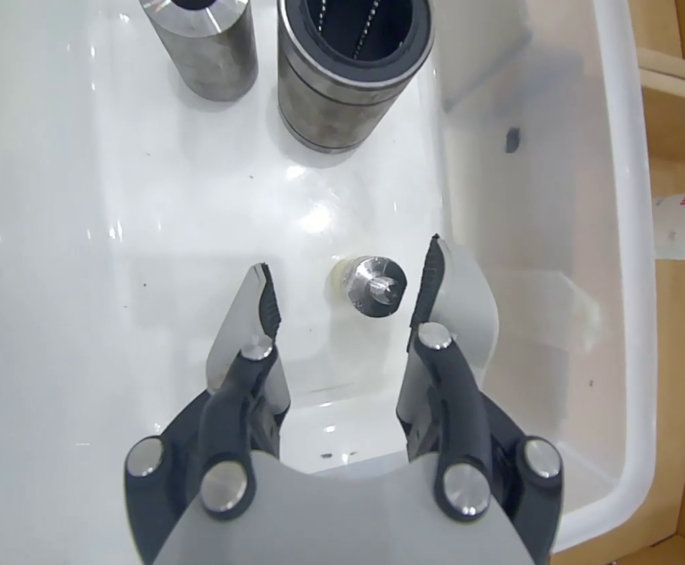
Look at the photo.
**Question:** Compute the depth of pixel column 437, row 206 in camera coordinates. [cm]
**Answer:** Depth: 17.8 centimetres.

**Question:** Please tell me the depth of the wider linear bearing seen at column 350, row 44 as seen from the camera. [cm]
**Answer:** It's 12.5 centimetres away.

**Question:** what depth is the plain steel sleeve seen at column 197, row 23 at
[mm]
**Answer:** 106 millimetres from the camera.

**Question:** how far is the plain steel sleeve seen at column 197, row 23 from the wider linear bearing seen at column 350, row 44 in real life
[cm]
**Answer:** The distance is about 5.8 centimetres.

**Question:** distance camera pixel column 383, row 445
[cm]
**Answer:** 18.6 centimetres, roughly.

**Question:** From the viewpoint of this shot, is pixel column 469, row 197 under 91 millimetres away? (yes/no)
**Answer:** No

